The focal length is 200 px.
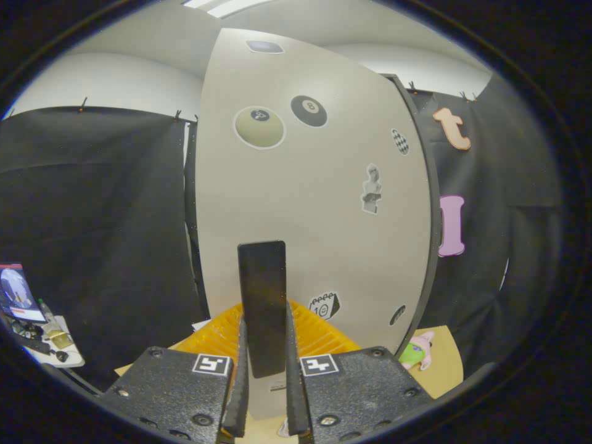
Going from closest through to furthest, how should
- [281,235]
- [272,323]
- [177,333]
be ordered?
[272,323] → [281,235] → [177,333]

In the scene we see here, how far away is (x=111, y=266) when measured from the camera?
0.68 metres

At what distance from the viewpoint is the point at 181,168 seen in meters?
1.08

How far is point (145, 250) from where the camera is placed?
2.801ft

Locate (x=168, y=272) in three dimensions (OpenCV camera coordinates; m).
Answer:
(-0.722, 0.333, 0.952)

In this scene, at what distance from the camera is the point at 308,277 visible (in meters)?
0.17

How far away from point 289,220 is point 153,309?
3.840 feet

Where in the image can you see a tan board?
[441, 361]

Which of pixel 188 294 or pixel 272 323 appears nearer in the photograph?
pixel 272 323

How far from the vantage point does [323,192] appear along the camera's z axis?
0.17m

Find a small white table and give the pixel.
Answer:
[72,352]

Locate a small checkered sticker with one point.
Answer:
[400, 141]

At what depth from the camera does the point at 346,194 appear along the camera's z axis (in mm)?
183

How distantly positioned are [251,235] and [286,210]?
0.120 ft

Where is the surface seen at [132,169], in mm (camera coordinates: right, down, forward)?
(-871, -347, 803)

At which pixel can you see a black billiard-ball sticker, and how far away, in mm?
(309,111), 170 mm

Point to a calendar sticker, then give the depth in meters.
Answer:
[325, 305], 0.169 meters

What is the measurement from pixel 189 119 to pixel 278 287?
151.7 centimetres

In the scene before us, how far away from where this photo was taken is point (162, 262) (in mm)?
931

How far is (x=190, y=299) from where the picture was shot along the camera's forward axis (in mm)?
1048

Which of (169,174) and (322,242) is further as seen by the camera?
(169,174)

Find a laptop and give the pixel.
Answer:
(12, 291)

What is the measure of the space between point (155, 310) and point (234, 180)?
1.18m
